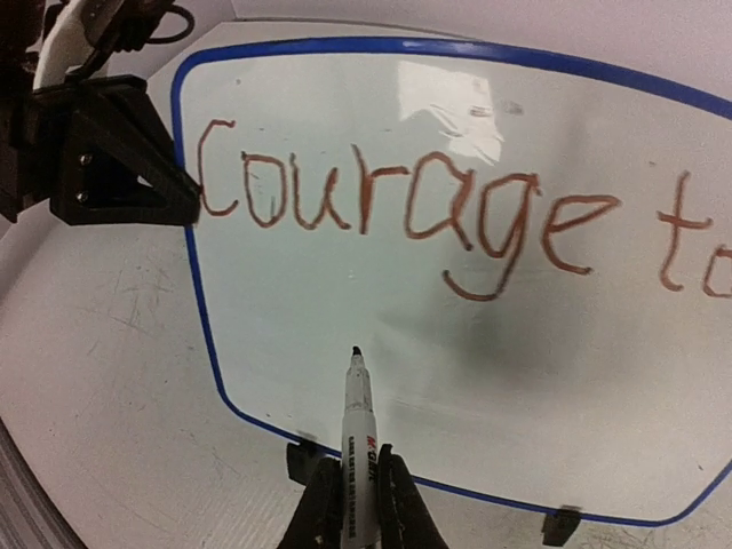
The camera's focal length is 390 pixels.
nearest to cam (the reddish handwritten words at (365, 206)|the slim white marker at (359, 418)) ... The slim white marker
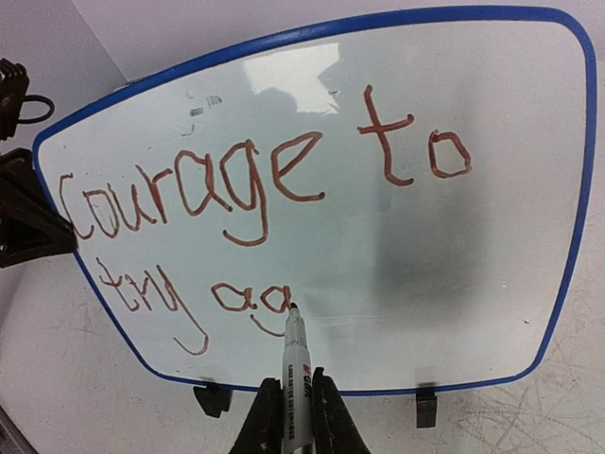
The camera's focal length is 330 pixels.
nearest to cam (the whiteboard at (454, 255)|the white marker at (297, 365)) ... The white marker
